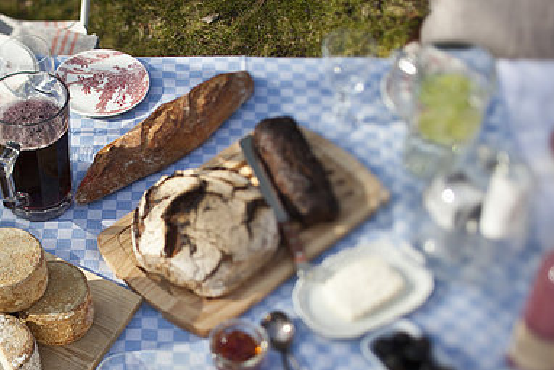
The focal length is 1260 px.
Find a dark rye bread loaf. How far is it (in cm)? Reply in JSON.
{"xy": [166, 135], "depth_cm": 189.6}
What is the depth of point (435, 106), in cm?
172.8
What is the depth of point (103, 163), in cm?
187.3
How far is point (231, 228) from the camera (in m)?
1.72
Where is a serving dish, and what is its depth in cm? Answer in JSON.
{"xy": [377, 318], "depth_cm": 167.7}
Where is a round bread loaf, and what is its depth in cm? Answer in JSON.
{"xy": [203, 229], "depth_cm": 172.0}
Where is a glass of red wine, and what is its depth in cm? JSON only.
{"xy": [31, 142], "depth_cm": 175.7}
